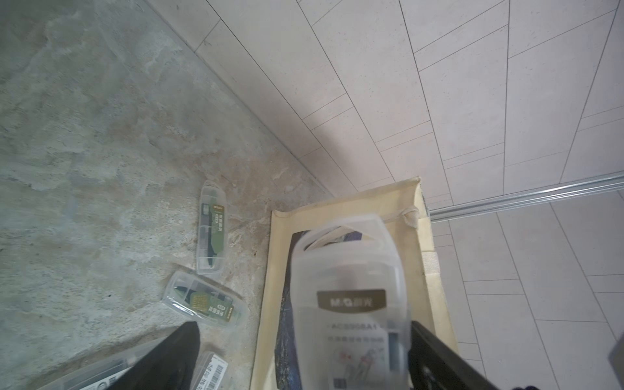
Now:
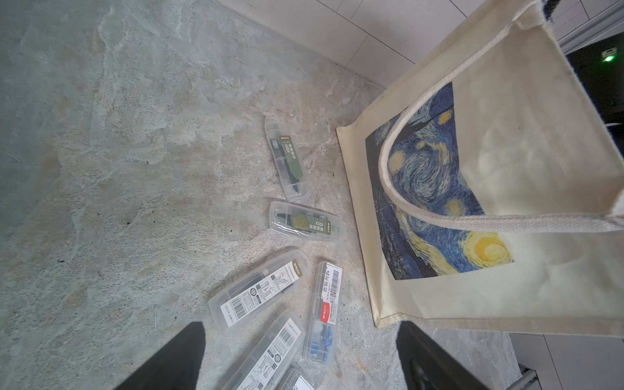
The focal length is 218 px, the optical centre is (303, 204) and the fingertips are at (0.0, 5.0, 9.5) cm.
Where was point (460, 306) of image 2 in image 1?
out of view
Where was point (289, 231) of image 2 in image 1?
[183, 309]
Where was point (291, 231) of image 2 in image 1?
[186, 311]
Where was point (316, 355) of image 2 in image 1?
out of view
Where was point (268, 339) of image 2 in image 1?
out of view
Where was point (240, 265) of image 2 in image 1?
[101, 343]
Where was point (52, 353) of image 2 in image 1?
out of view
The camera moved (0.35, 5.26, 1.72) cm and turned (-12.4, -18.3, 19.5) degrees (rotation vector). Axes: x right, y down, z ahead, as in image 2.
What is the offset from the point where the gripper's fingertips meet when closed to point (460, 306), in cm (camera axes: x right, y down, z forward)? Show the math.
In image 1: out of view, so can't triangulate
Depth by eye ≈ 25.8 cm
Right of the camera ≈ 18.6 cm
Down from the camera ≈ 11.3 cm
Offset = (right, down, depth) - fingertips = (18.6, 11.3, 25.8) - (0.0, 5.0, 9.5) = (18.6, 6.3, 16.3) cm
Between the fingers? no
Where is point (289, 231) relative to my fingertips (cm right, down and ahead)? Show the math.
In image 1: (183, 309)
Lens distortion: small, but non-square pixels can throw off triangulation
Depth by eye ≈ 31.5 cm
Right of the camera ≈ -2.0 cm
Down from the camera ≈ 3.6 cm
Offset = (right, down, depth) - fingertips = (-2.0, 3.6, 31.5) - (0.0, 5.0, 9.5) = (-2.0, -1.4, 22.0) cm
Between the fingers? no
